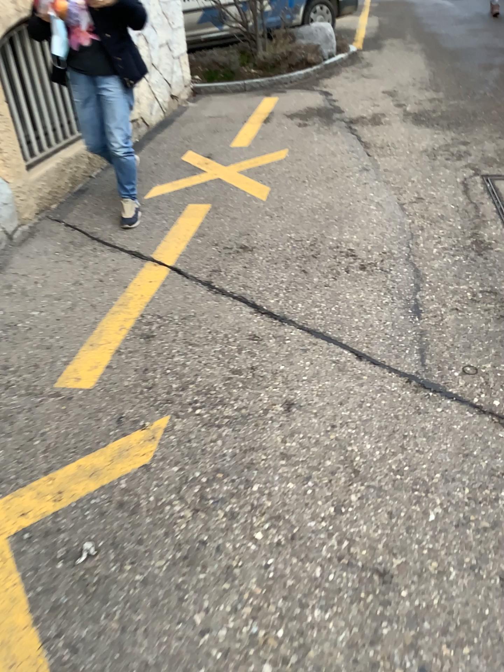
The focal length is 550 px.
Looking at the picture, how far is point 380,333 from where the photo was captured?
86.3 inches

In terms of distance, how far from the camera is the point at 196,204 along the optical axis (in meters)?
3.43

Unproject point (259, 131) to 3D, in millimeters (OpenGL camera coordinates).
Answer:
(76, 1669, -4684)

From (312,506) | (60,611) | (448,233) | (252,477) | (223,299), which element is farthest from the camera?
(448,233)

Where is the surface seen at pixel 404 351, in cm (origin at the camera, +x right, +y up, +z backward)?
(57, -9, -208)

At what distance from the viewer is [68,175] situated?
3789 millimetres

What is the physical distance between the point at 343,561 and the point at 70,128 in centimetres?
354

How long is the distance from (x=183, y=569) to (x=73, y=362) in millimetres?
1029

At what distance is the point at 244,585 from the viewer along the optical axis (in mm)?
1330

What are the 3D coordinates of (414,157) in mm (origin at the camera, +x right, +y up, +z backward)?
(1162, 1214, -3928)

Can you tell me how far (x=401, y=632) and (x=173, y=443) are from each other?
84 cm

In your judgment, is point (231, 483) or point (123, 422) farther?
point (123, 422)

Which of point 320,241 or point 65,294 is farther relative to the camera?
point 320,241

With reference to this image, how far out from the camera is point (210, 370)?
6.72ft

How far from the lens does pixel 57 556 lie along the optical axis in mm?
1432

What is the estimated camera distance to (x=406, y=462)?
1625mm

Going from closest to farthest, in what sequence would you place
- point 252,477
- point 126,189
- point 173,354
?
1. point 252,477
2. point 173,354
3. point 126,189

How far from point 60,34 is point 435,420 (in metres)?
2.61

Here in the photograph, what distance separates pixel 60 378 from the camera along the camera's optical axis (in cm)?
206

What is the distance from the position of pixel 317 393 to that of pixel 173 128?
3784 millimetres

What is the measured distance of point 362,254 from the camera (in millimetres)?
2760

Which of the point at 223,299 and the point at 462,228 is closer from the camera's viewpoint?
the point at 223,299

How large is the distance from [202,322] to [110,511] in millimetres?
957
